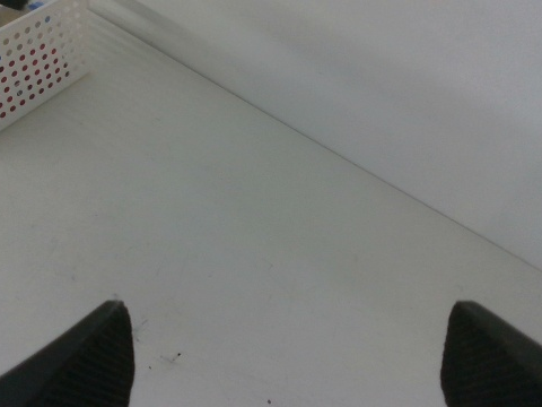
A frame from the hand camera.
Depth reading at the surface at (407, 161)?
67.3cm
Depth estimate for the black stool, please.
I can't answer that: there isn't a black stool in the photo.
